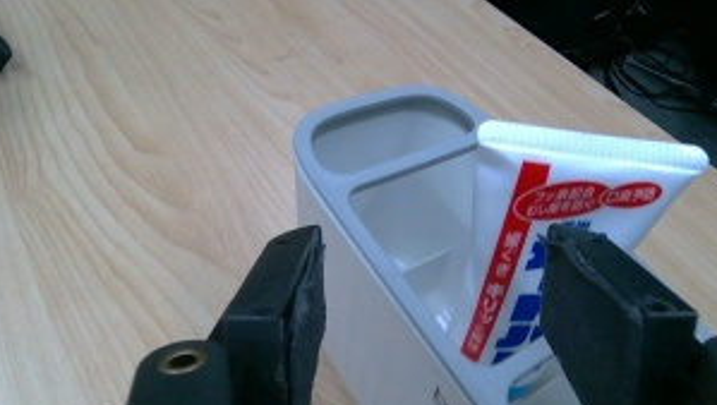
**Measured from the camera, is point 583,111 farther than the toothpaste tube located at 579,171? Answer yes or no.**
Yes

**Depth to point 308,37, please. I need it in inches. Just the number.**
17.2

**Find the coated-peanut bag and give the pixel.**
Can't see any coated-peanut bag

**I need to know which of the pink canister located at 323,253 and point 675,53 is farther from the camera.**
Not in the image

